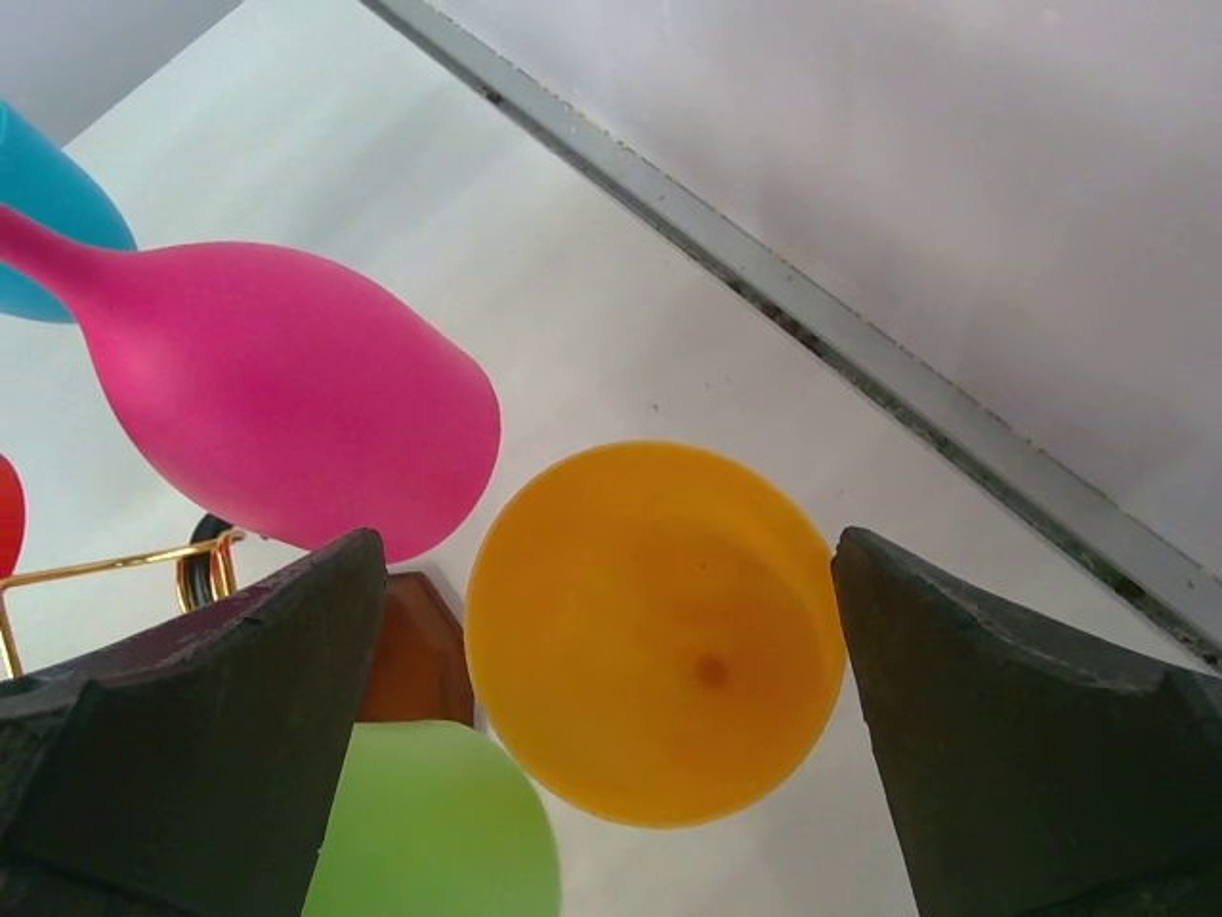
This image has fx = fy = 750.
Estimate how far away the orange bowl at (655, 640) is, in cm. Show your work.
Real size ≈ 8.2 cm
Edges: (622, 444), (684, 823)
Apparent size = √((684 − 622)² + (823 − 444)²) = 384 px
Depth = focal length × real size ÷ apparent size = 750 × 8.2 ÷ 384 = 16.0 cm
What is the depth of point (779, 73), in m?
0.279
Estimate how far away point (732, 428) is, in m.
0.353
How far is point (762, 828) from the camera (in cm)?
28.9
